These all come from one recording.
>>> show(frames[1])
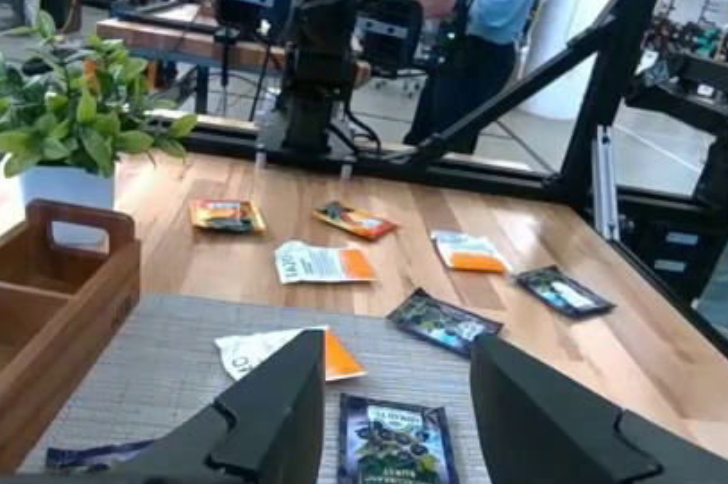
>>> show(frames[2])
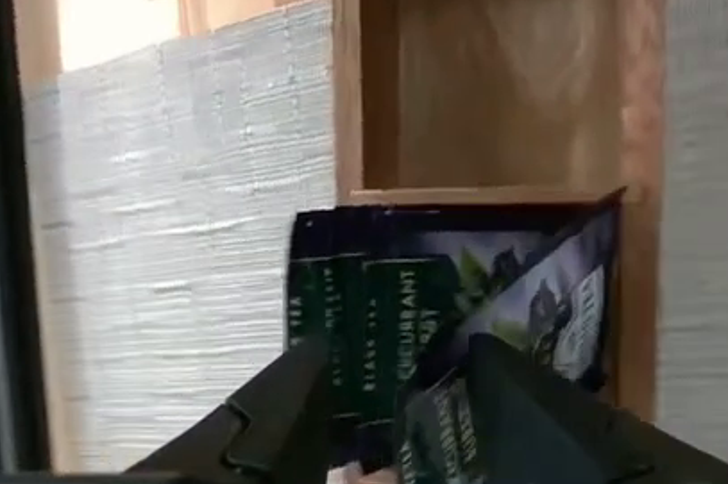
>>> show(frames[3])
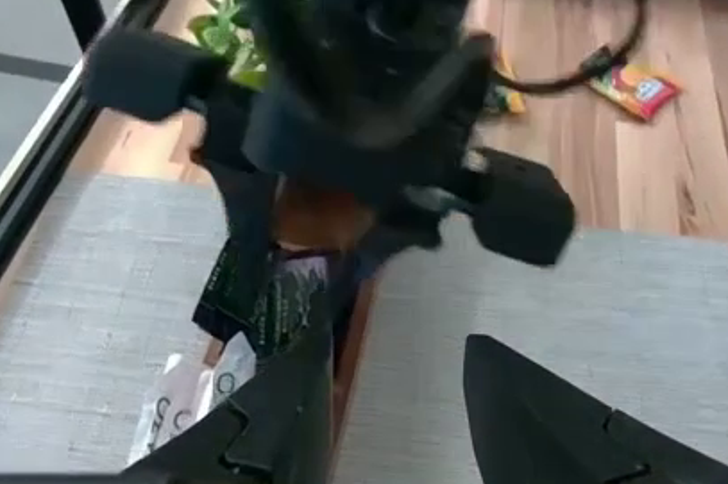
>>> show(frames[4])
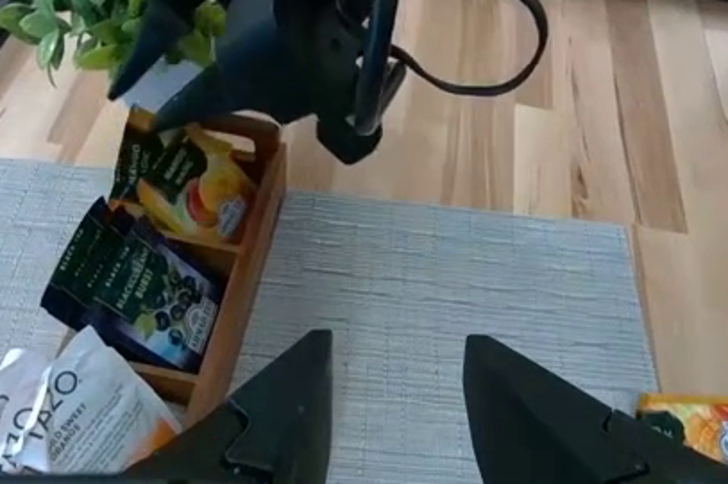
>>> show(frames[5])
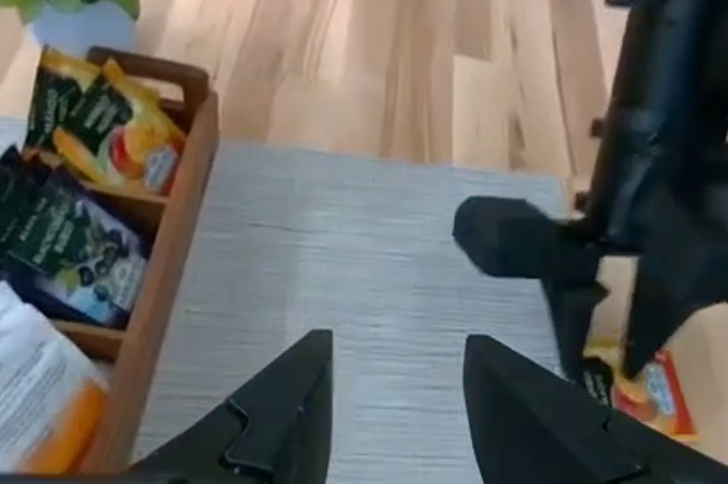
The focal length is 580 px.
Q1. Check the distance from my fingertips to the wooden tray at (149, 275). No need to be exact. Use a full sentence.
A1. The wooden tray at (149, 275) sits 21 cm from the gripper's fingertips.

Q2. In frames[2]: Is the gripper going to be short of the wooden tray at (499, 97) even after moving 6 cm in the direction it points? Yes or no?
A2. yes

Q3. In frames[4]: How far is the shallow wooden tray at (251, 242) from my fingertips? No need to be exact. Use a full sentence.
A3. From the end effector fingertips to the shallow wooden tray at (251, 242) it is 23 cm.

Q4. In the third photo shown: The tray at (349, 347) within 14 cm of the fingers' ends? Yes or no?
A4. no

